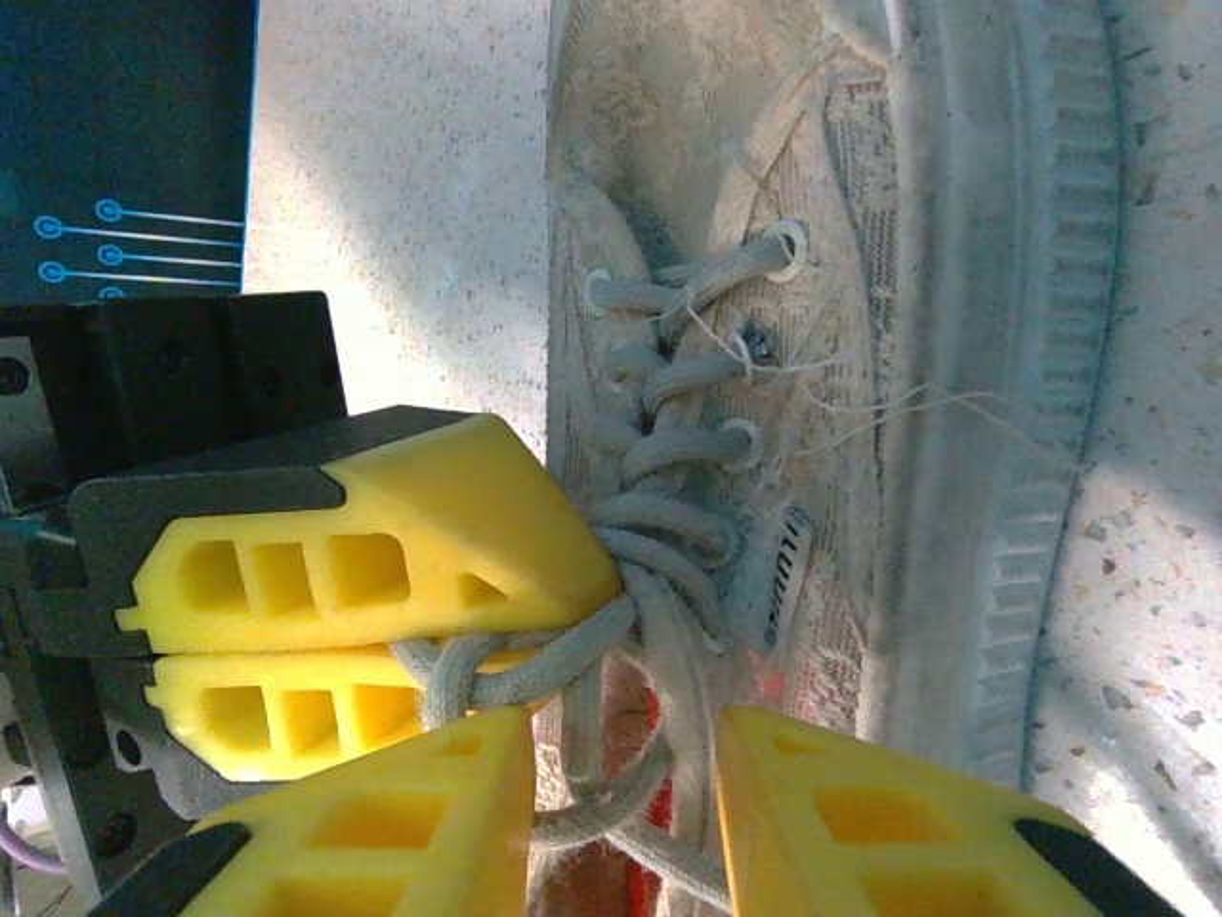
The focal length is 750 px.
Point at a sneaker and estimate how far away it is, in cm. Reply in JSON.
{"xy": [833, 220], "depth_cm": 10.2}
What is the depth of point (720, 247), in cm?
11.4
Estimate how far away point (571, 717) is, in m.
0.106
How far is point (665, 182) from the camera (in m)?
0.141
